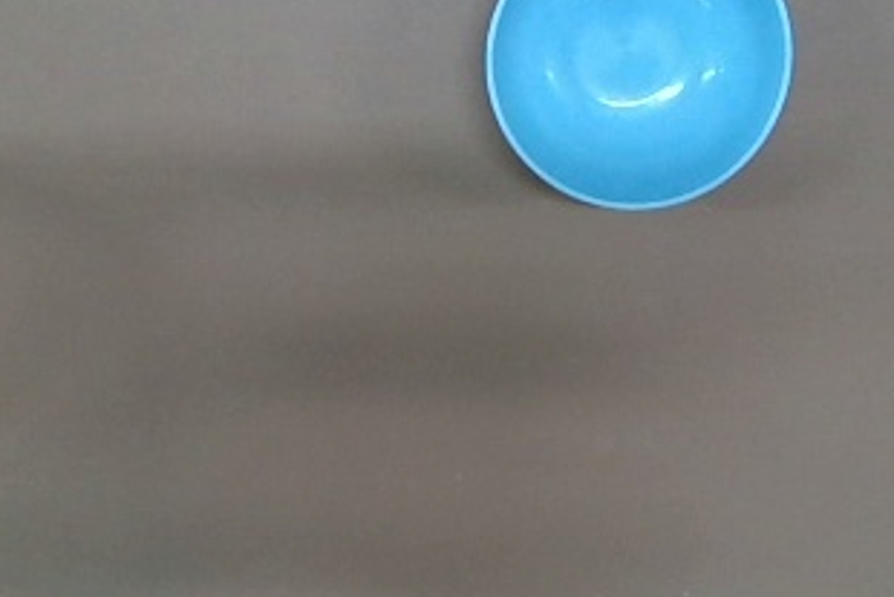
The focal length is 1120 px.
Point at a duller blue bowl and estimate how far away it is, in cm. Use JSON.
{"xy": [641, 33], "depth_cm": 52.6}
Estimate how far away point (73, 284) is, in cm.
57.3
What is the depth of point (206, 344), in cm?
58.1
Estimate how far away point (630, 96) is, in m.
0.533
